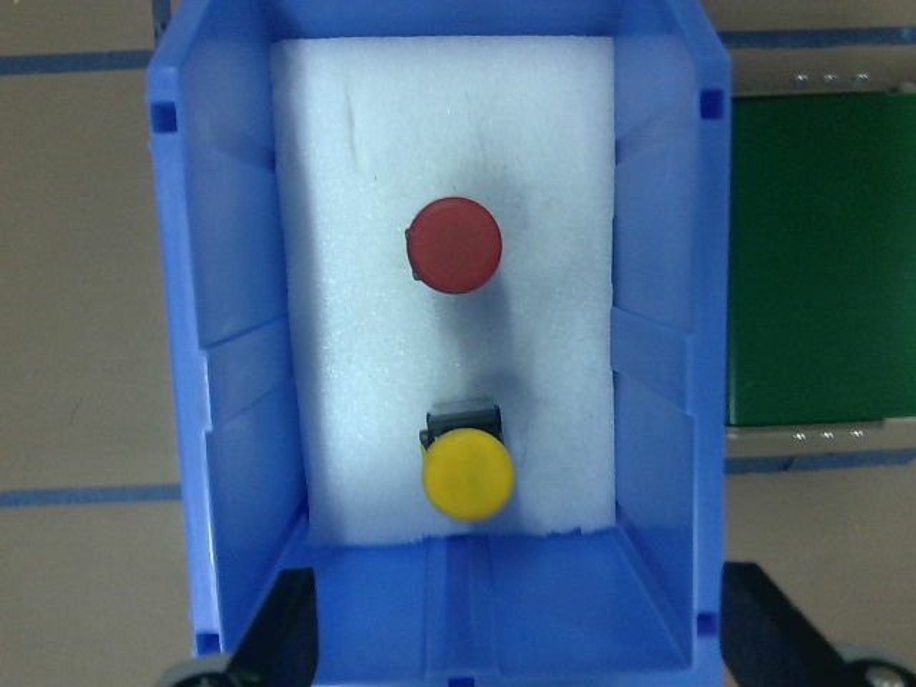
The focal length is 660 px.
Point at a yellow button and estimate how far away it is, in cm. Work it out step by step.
Pixel: (468, 475)
Edge pixels: (468, 428), (468, 520)
Size in pixels = 520 - 428 = 92 px
Real size ≈ 4.0 cm
Depth = focal length · real size / size in pixels = 660 · 4.0 / 92 = 28.7 cm
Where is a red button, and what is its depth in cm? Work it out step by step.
Pixel: (452, 236)
Edge pixels: (407, 246), (501, 246)
Size in pixels = 501 - 407 = 94 px
Real size ≈ 3.7 cm
Depth = focal length · real size / size in pixels = 660 · 3.7 / 94 = 26.0 cm
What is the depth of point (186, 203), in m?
0.23
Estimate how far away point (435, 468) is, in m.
0.29
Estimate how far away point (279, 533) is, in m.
0.31
